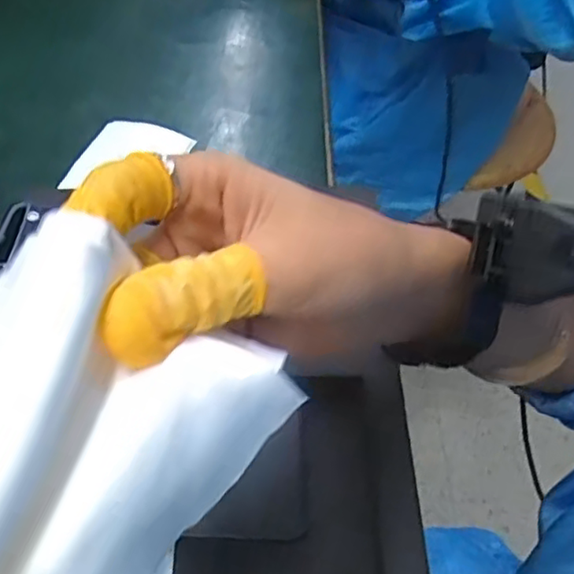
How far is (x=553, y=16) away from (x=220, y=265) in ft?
1.716

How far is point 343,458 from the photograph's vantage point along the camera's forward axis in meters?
0.291

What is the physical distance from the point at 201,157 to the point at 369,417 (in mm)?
160

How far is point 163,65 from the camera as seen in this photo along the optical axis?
53.8 centimetres

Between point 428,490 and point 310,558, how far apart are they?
3.066 ft

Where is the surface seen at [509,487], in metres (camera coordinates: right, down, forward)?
(0.391, 0.358, 1.124)

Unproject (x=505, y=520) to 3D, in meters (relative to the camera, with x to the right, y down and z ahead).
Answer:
(0.379, 0.410, 1.104)

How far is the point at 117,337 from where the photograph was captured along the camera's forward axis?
0.472ft

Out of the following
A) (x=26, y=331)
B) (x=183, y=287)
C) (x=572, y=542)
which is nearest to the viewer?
(x=26, y=331)

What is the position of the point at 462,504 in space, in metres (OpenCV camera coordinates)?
(0.315, 0.394, 1.136)

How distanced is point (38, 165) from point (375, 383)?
0.309 meters

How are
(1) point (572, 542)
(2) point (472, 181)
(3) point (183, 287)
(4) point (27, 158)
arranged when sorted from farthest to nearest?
1. (2) point (472, 181)
2. (4) point (27, 158)
3. (1) point (572, 542)
4. (3) point (183, 287)

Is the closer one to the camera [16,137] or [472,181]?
[16,137]

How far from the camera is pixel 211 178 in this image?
182mm

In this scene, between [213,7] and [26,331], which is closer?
[26,331]

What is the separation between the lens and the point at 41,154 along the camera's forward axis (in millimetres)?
460

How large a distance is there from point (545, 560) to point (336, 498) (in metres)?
0.094

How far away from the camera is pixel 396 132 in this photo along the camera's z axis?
2.709ft

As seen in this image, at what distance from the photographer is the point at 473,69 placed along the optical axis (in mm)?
780

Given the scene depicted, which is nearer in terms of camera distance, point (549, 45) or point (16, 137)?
point (16, 137)

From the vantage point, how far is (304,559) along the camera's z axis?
0.911 feet

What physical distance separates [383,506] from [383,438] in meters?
0.031

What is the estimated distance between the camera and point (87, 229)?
145 mm
